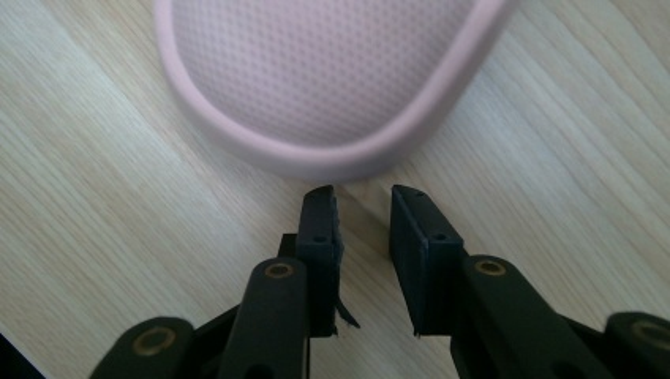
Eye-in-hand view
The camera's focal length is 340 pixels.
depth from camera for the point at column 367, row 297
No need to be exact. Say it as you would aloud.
eleven centimetres
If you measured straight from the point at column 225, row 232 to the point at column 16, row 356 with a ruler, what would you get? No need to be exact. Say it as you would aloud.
eight centimetres
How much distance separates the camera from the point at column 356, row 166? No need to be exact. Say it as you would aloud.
ten centimetres
